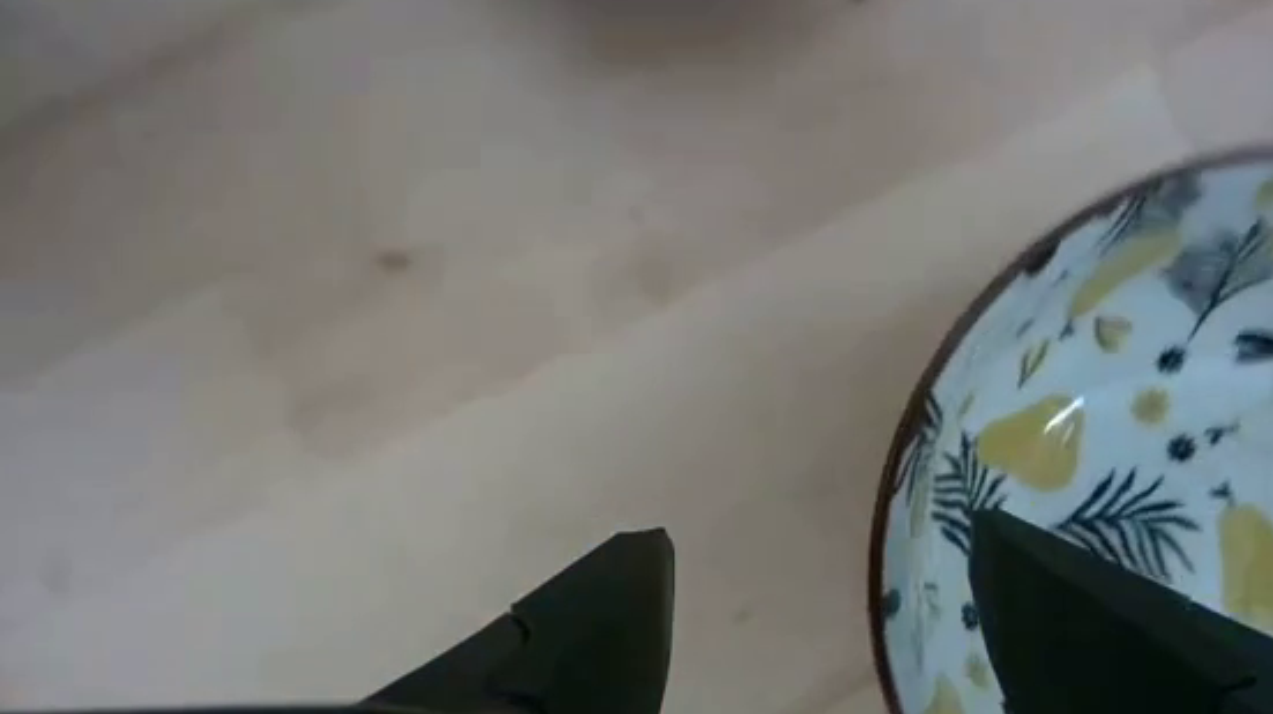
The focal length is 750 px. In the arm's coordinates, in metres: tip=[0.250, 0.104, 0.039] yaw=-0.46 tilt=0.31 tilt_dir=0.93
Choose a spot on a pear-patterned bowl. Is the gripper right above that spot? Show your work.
Pear-patterned bowl: at (1197, 389)
Where the gripper would land: (778, 485)
Offset right in the picture ≈ 0.082 m
Offset up in the picture ≈ 0.022 m
Picture right, in the arm's axes = (cos(yaw), sin(yaw)) = (cos(-0.46), sin(-0.46)) = (0.896, -0.444)
Picture up, in the arm's axes = (-sin(yaw), cos(yaw)) = (0.444, 0.896)
Move = offset right × picture right + offset up × picture up = 0.082 × (0.896, -0.444) + 0.022 × (0.444, 0.896) = (0.083, -0.017) m
Target = tip + move = (0.250, 0.104) + (0.083, -0.017) = (0.333, 0.087) m
Length of the move = √(0.083² + (-0.017)²) = 0.085 m
Lined up (within 0.02 m)? 0.085 ≥ 0.02, so no
